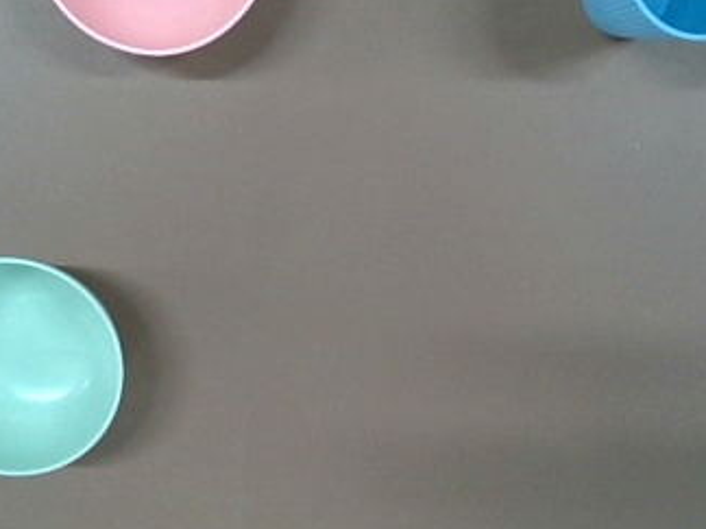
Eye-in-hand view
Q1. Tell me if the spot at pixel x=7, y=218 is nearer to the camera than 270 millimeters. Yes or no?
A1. No

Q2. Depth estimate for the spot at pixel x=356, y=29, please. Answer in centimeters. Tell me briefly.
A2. The spot at pixel x=356, y=29 appears at a camera distance of 52.7 centimeters.

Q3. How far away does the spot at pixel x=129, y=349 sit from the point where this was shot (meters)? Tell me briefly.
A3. The z-distance from the camera to the spot at pixel x=129, y=349 is 0.547 meters.

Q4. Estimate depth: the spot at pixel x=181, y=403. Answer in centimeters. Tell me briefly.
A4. The spot at pixel x=181, y=403 has a depth from the camera of 55.4 centimeters.

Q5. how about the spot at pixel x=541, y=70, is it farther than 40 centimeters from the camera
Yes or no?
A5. Yes

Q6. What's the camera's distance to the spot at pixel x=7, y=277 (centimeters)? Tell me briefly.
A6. The z-distance from the camera to the spot at pixel x=7, y=277 is 51.1 centimeters.

